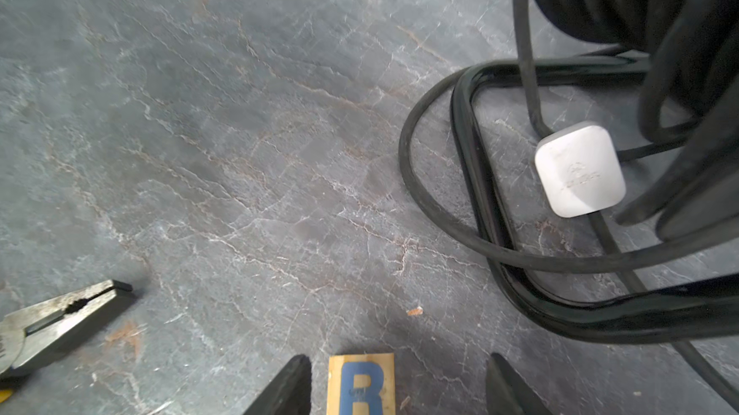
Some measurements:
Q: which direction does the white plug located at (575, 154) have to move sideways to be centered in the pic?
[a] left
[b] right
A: a
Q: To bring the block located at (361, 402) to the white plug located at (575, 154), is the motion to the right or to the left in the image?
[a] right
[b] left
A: a
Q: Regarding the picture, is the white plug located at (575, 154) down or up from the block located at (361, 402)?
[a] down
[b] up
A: b
